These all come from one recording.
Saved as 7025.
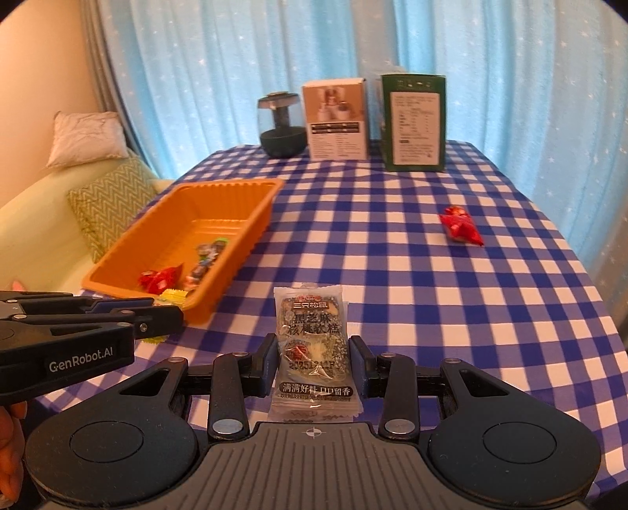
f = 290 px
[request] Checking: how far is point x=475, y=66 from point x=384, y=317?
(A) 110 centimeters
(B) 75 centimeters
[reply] B
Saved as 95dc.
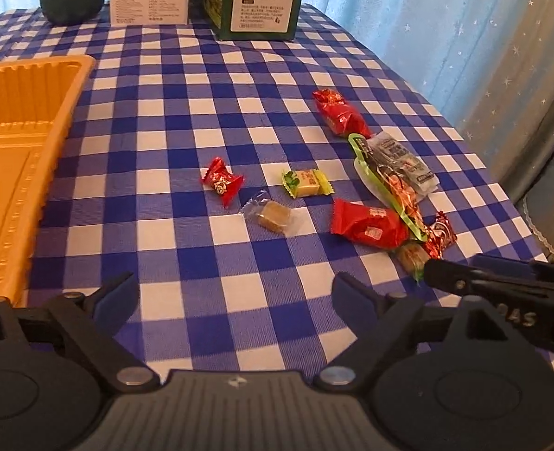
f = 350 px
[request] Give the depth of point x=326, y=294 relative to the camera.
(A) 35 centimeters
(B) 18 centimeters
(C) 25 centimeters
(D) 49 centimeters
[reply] C
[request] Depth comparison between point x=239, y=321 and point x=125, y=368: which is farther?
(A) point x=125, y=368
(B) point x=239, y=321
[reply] B
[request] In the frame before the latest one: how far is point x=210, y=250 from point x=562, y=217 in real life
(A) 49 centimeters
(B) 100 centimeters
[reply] B
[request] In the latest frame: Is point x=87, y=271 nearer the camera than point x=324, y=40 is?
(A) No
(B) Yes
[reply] B
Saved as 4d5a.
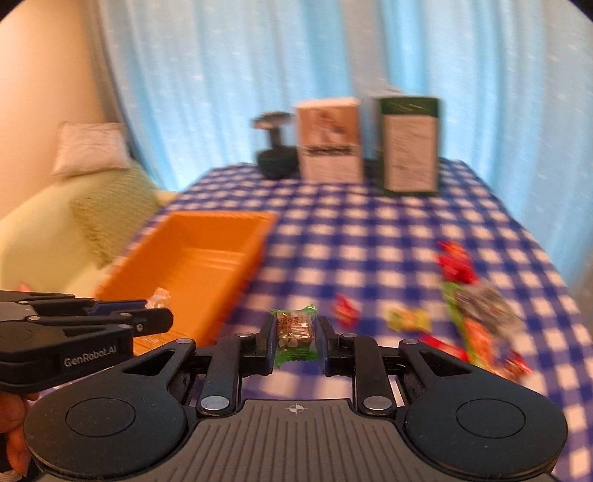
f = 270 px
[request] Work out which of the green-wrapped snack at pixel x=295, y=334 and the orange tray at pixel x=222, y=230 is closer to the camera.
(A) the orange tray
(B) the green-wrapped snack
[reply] B
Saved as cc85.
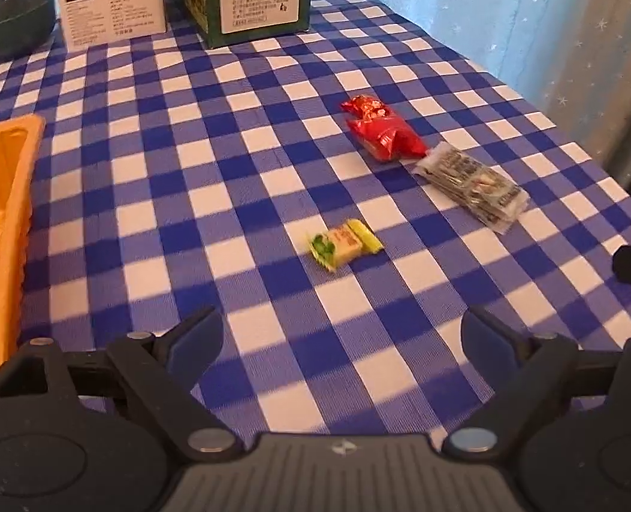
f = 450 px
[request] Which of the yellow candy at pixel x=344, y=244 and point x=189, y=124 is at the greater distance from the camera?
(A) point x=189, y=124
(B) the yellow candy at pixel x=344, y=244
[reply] A
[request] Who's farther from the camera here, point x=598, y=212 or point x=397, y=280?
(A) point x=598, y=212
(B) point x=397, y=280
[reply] A
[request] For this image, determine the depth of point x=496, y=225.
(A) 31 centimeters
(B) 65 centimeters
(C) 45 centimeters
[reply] A
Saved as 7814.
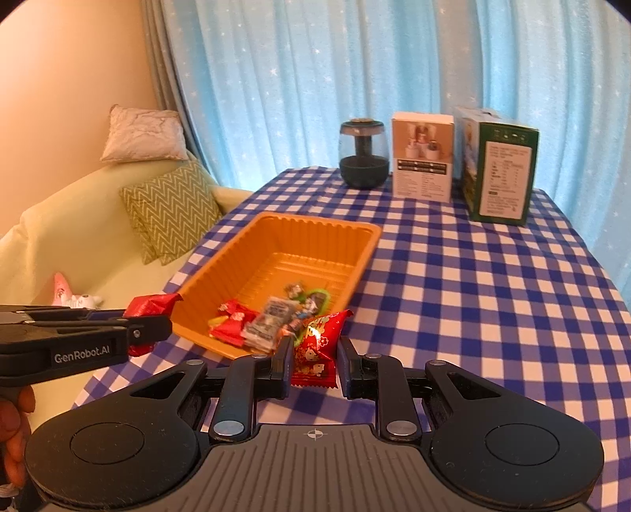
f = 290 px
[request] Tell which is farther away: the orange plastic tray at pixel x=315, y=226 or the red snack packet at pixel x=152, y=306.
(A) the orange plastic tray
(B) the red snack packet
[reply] A
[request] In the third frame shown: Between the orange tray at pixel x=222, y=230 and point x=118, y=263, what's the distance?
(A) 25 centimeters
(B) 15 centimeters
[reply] A
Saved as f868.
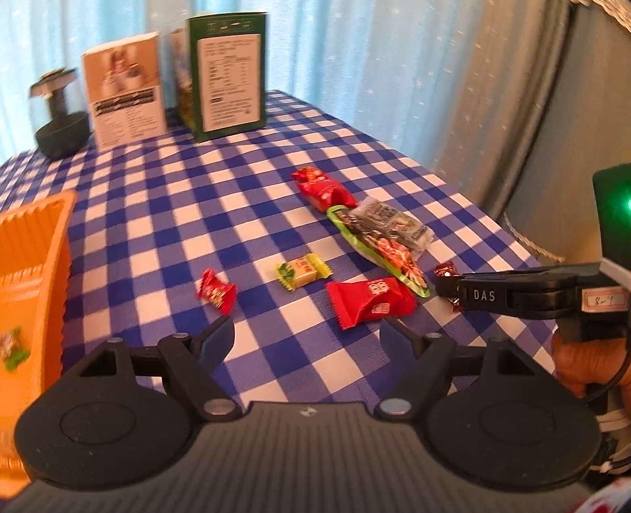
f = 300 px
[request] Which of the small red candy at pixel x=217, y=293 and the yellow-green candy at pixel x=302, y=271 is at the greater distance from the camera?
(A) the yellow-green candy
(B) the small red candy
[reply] A
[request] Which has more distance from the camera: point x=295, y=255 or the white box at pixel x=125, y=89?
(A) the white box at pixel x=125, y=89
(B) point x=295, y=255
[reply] A
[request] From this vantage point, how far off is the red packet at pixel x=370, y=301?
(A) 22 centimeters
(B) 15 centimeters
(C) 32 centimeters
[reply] A
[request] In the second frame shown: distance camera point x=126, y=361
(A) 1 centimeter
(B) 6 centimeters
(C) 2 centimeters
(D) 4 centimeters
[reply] B
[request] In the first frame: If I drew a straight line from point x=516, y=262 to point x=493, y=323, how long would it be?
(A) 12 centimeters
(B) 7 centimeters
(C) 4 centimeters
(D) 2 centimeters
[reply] A
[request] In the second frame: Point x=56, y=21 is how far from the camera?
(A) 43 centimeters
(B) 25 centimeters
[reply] A
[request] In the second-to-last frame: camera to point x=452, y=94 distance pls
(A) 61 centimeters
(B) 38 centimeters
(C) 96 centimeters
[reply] A
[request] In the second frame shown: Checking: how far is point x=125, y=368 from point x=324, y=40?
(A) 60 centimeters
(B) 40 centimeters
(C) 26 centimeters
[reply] A
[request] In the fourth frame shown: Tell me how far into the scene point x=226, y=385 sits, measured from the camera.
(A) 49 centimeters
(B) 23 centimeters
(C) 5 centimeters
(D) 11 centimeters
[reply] B
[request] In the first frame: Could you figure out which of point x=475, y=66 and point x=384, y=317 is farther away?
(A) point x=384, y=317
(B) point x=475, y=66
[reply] B
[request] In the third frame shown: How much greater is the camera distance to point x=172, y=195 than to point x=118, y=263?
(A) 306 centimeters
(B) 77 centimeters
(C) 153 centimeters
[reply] B
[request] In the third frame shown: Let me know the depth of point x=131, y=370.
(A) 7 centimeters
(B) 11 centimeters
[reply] A
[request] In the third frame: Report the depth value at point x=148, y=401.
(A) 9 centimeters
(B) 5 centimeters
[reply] B
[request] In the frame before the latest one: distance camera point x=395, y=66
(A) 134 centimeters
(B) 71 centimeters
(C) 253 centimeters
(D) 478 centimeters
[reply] B
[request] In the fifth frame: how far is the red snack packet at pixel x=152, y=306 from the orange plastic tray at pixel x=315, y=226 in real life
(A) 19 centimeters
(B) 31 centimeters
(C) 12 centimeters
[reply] B
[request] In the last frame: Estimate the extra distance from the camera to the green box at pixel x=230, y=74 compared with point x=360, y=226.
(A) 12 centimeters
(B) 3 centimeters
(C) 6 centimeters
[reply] A
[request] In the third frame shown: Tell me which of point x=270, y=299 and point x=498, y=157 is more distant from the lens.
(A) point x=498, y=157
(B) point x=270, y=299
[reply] A
